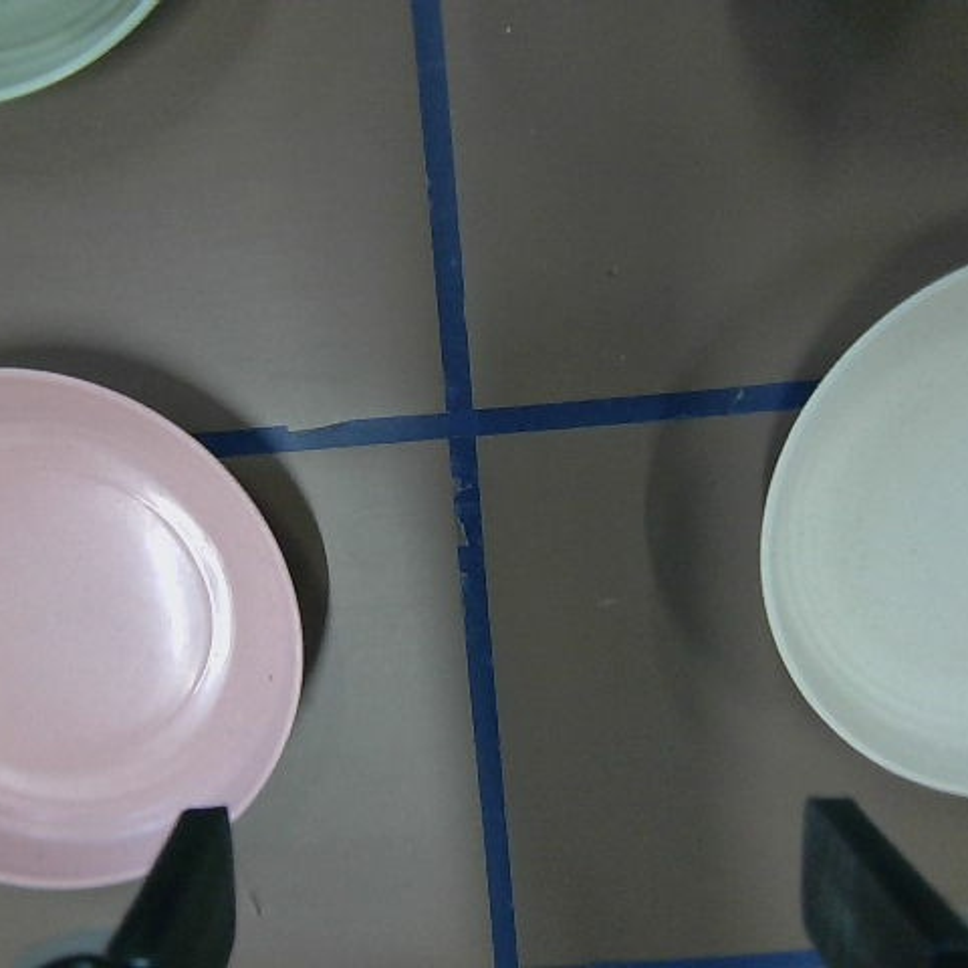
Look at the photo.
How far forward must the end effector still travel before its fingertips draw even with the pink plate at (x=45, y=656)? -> 20.4 centimeters.
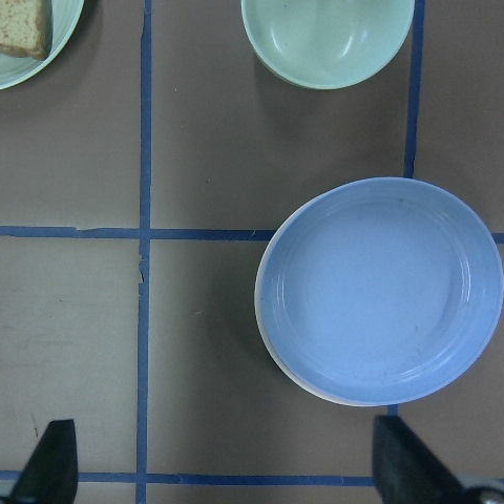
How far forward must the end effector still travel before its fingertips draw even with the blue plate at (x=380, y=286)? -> 29.1 centimeters.
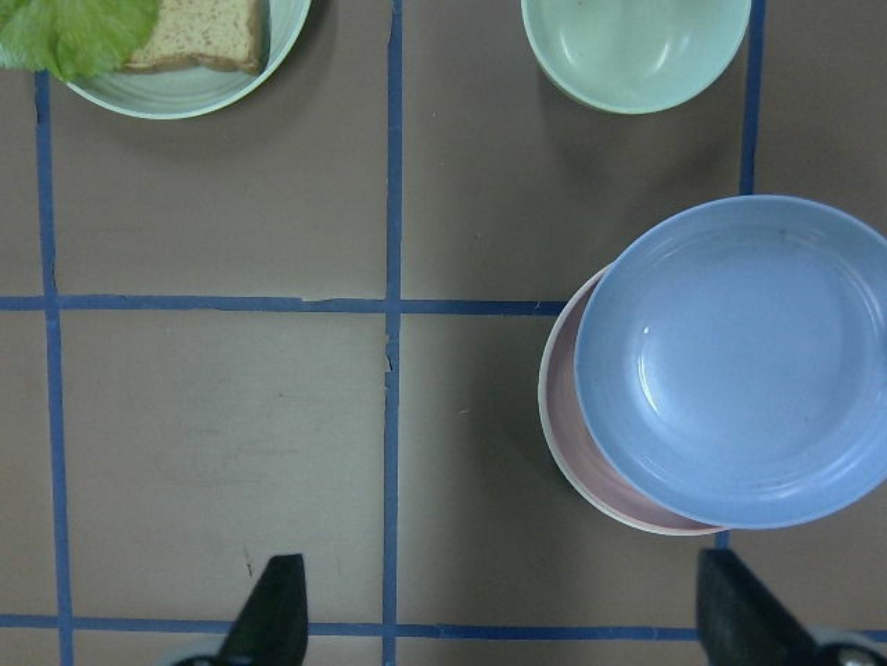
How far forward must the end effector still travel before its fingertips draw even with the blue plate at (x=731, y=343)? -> 23.1 centimeters.
